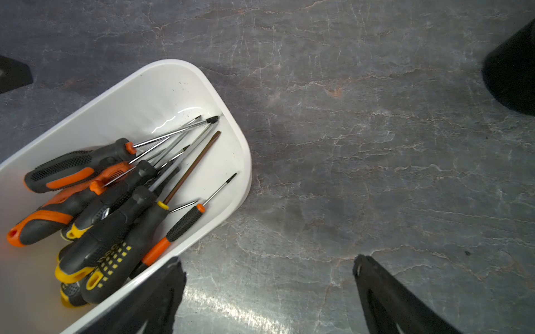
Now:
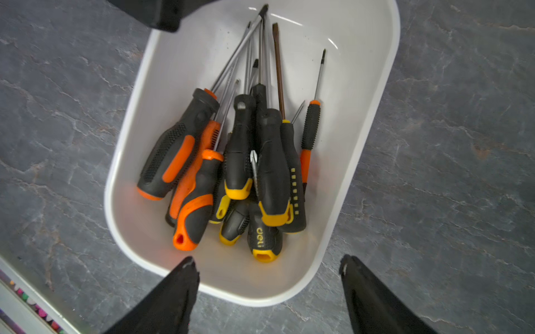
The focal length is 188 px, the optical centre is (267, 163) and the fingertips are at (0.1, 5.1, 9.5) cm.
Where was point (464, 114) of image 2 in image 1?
[309, 73]
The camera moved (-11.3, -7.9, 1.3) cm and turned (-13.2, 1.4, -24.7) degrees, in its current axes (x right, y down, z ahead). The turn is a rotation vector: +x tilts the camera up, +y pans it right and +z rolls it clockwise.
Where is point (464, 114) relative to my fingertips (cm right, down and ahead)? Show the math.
Same point in image 1: (309, 73)
Lens distortion: small
Without the rotation = (309, 73) rotated by (13.2, -1.4, 24.7) degrees = (358, 45)
Disparity in x = 358 - 464 = -106 px
Pixels from centre = 358 - 267 = 91 px
Depth = (focal length × move right - pixels from centre × move ahead) / disparity = (188 × (-11.3) - 91 × 1.3) / (-106) = (-2124.4 - 118.3) / (-106) = -2242.7 / (-106) = 21.2 cm
Right of the camera ≈ 22.3 cm
Down from the camera ≈ -5.1 cm
From the fingertips = (right, down, depth) - fingertips = (22.3, -5.1, 21.2) - (0.1, 5.1, 9.5) = (22.2, -10.2, 11.7) cm
Is that point where the fingertips would close? no
